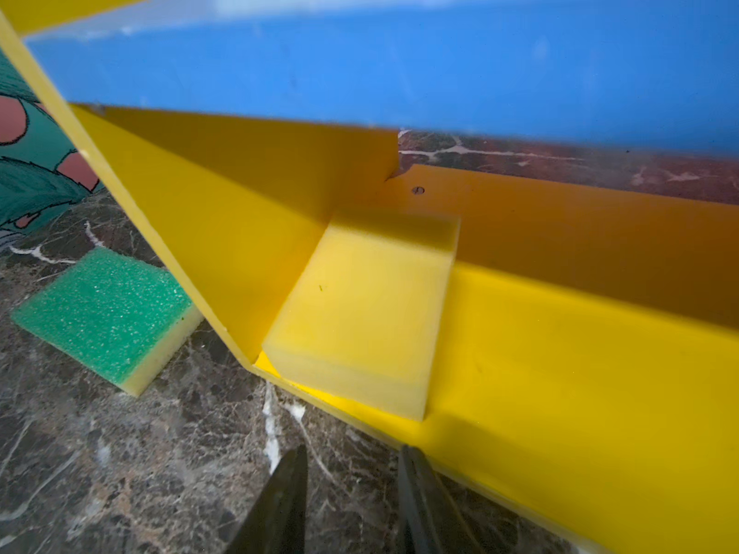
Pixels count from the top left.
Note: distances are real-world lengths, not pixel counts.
distance the spot at pixel (479, 327) and the spot at pixel (657, 385) 71mm
distance the spot at pixel (13, 338) and the spot at pixel (554, 530) 336mm
distance the spot at pixel (391, 478) and the spot at pixel (58, 425) 184mm
From the camera, how far is the spot at pixel (13, 338)? 204mm
How far off is the spot at pixel (554, 530) from whoever took this picture? 113mm
Quick one: depth of the spot at pixel (98, 81)? 59mm
Distance of the spot at pixel (391, 478) from camera < 60mm? no
Looking at this photo, what's the depth of the spot at pixel (479, 327)? 160mm
